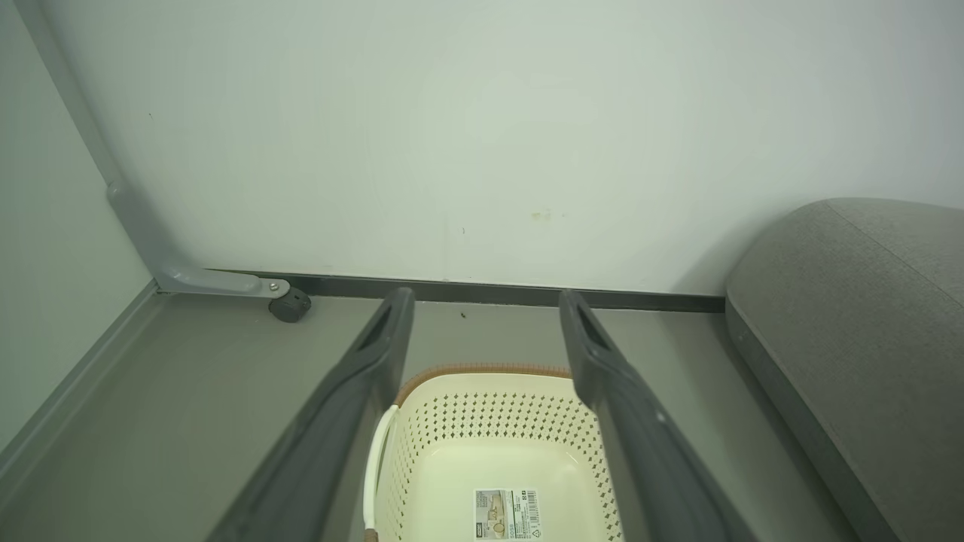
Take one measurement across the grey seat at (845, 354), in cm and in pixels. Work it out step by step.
Real size ≈ 45.0 cm
Opposite edges: (845, 199), (845, 512)
Size in pixels = 512 − 199 = 313 px
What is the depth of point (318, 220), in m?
0.590
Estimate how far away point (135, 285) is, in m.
0.538
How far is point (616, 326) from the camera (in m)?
0.735
